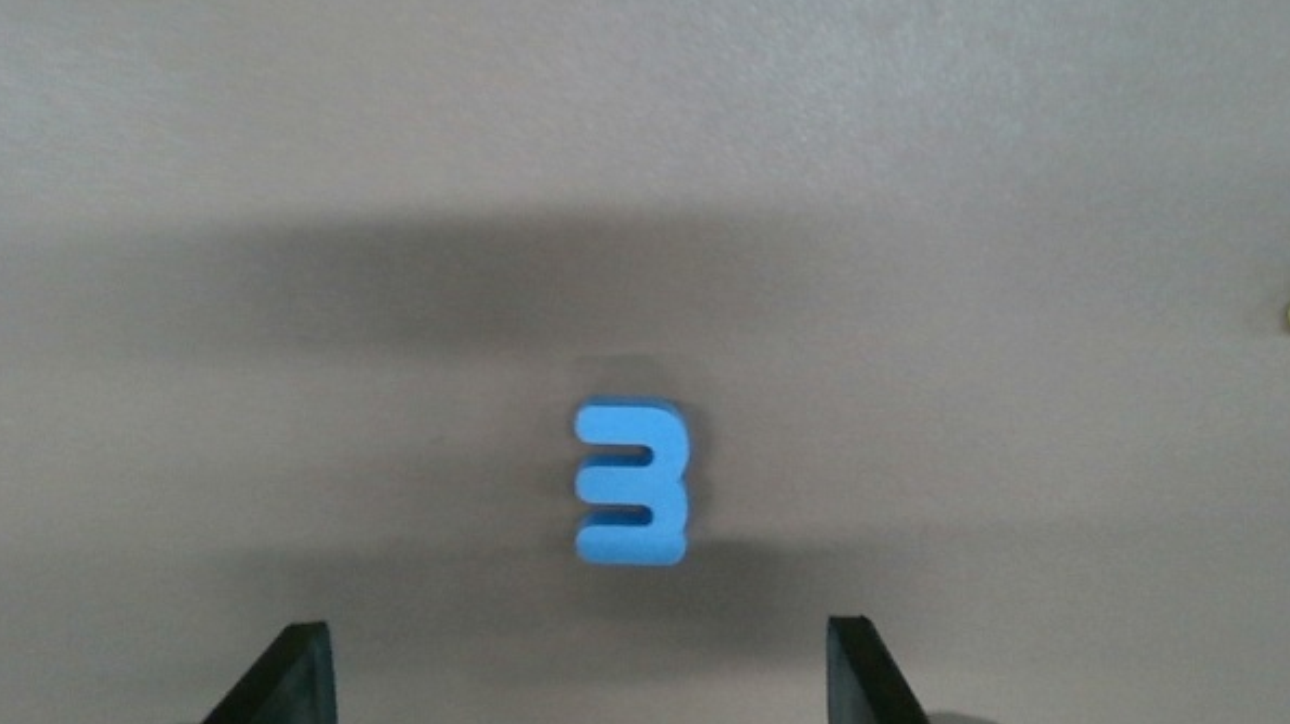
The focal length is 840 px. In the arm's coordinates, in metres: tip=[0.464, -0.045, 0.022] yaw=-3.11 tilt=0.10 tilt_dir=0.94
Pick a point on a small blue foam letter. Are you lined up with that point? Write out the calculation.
Small blue foam letter: pixel (645, 532)
Going straight down, the gripper lands at: (597, 563)
Gap right in the image ≈ 0.011 m
Gap up in the image ≈ 0.011 m
Image right, in the arm's axes = (cos(yaw), sin(yaw)) = (cos(-3.11), sin(-3.11)) = (-1.000, -0.032)
Image up, in the arm's axes = (-sin(yaw), cos(yaw)) = (0.032, -1.000)
Move = gap right × image right + gap up × image up = 0.011 × (-1.000, -0.032) + 0.011 × (0.032, -1.000) = (-0.011, -0.011) m
New position = tip + move = (0.464, -0.045) + (-0.011, -0.011) = (0.453, -0.056) m
Length of the move = √((-0.011)² + (-0.011)²) = 0.016 m
Lined up (within 0.02 m)? 0.016 < 0.02, so yes
